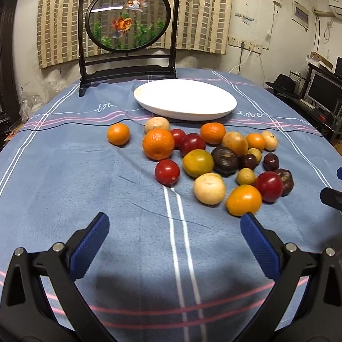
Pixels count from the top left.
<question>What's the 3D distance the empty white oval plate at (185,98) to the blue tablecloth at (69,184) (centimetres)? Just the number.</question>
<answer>35.0</answer>
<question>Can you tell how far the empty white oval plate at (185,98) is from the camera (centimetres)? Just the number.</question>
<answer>40.4</answer>
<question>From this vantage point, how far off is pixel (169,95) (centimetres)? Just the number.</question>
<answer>41.3</answer>
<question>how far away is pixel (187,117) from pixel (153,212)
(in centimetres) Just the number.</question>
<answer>19.6</answer>
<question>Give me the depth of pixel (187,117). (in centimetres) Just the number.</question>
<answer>29.3</answer>
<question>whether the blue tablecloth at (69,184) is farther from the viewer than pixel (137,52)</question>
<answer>No</answer>
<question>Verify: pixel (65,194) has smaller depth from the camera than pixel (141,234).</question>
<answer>No</answer>
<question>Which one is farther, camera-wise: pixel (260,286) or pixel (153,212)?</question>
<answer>pixel (153,212)</answer>
